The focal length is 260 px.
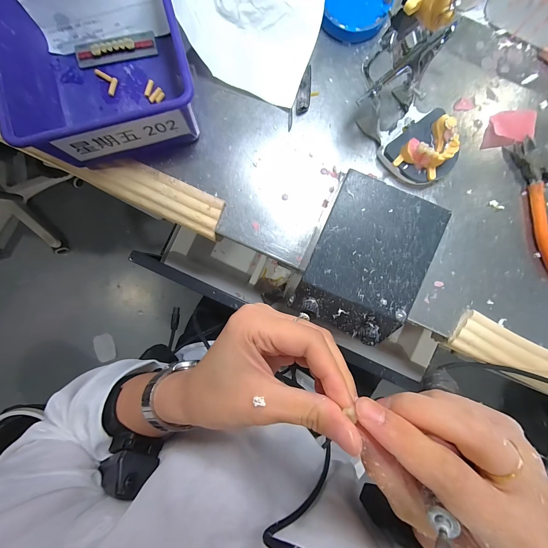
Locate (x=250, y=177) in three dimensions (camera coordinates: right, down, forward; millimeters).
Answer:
(-25, -102, 272)

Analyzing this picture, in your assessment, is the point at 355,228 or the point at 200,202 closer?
the point at 355,228

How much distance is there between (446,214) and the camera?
0.615ft

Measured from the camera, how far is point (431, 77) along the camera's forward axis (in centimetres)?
27.7

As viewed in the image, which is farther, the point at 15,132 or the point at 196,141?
the point at 196,141

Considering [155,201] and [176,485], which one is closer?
[176,485]

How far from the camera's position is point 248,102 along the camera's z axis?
0.273m

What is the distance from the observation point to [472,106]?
10.63 inches

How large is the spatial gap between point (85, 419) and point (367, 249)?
11.39 inches

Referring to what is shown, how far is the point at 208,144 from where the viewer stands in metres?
0.274

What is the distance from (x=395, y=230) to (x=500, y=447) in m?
0.133

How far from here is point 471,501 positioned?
0.105 metres

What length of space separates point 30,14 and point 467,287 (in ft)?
1.719

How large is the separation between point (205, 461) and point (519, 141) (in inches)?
17.39

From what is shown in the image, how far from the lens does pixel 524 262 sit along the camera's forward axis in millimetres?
273

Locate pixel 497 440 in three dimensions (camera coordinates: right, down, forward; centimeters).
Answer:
(9.6, 7.2, 11.0)

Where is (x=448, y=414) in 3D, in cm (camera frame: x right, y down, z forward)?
(8.1, 6.5, 11.9)

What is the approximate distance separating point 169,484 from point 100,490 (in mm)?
71

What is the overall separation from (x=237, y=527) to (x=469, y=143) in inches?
16.15

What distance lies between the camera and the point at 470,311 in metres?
0.269

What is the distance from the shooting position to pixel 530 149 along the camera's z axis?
270 mm
